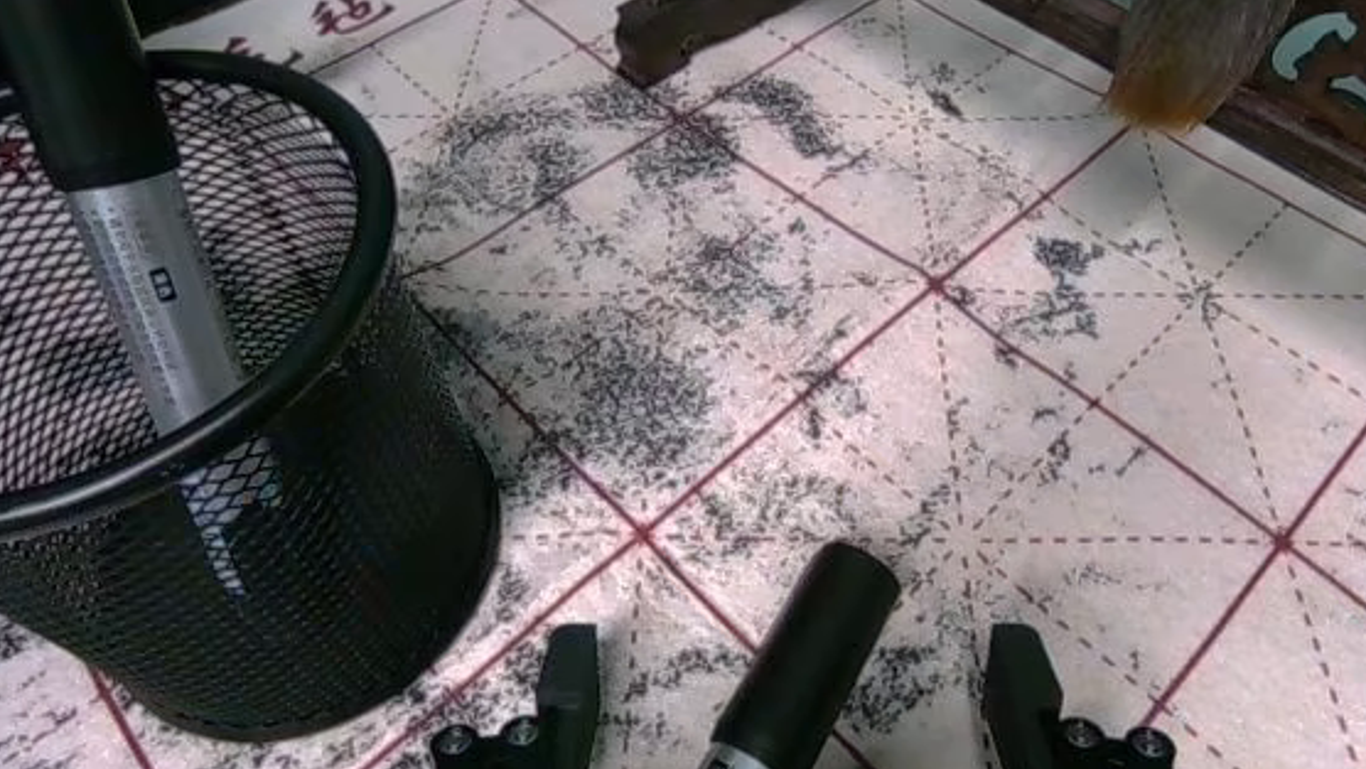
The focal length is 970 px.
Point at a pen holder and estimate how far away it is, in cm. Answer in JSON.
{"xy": [337, 472], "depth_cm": 14.5}
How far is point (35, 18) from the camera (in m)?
0.136
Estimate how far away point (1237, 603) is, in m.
0.202
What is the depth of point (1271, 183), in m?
0.278
